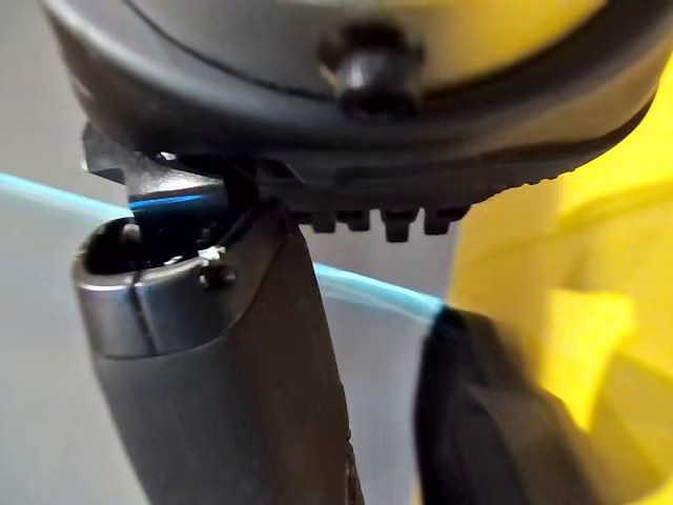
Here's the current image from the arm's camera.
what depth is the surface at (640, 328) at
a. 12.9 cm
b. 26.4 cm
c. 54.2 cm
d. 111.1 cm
a. 12.9 cm
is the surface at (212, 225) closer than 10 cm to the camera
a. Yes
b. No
a. Yes
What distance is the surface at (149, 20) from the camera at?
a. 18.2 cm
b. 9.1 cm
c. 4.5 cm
c. 4.5 cm
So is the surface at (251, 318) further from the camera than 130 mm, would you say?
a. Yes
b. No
b. No
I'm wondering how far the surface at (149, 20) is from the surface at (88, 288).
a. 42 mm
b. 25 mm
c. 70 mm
a. 42 mm
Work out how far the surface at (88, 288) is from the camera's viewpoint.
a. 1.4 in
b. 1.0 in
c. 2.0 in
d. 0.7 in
c. 2.0 in
